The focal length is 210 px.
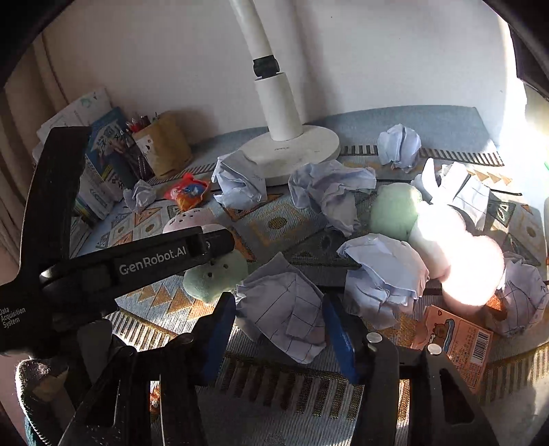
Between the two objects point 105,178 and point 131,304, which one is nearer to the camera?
point 131,304

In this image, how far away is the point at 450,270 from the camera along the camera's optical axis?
0.10 metres

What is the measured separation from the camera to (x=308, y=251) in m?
0.17

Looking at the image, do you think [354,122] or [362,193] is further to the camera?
[354,122]

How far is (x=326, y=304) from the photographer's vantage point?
0.11 m

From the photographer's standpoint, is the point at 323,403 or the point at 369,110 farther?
the point at 369,110

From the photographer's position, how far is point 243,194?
0.20m

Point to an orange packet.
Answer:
[456, 339]

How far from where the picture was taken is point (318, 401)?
0.320 ft

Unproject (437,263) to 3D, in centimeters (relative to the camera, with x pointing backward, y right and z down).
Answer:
(-10.5, 10.1, 1.3)

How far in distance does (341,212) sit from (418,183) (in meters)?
0.07

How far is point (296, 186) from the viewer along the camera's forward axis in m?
0.18

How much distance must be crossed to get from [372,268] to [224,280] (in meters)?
0.10

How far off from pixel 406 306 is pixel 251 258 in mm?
126

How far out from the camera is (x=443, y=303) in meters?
0.11

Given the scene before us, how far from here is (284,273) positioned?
12.8 cm

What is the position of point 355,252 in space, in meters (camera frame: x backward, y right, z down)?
(-0.113, 0.045, 0.005)

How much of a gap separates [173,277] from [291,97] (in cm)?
26.7
